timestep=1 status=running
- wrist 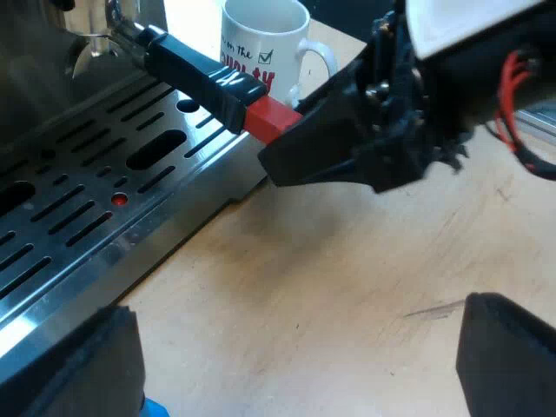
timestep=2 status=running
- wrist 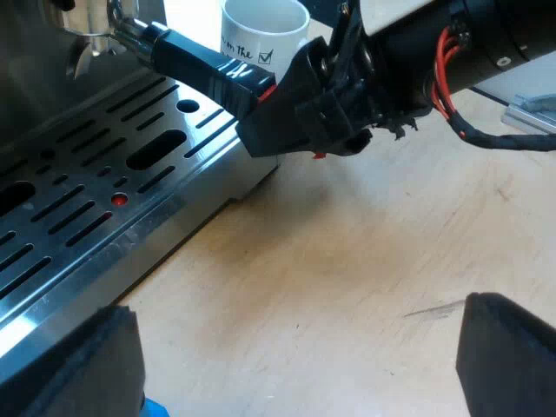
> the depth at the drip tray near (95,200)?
357 millimetres
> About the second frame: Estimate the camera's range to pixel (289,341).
370 millimetres
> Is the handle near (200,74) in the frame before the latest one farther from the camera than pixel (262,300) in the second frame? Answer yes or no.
no
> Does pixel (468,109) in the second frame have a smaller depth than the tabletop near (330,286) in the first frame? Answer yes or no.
no
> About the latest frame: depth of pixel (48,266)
316 millimetres
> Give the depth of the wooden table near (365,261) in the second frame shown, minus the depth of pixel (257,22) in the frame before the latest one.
-100 millimetres
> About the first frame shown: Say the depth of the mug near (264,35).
460 millimetres
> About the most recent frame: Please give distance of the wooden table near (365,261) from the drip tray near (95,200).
211 millimetres
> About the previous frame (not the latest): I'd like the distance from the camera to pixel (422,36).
210 millimetres
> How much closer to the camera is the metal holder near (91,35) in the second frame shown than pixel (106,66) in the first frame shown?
108 millimetres
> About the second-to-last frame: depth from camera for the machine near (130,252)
342 millimetres
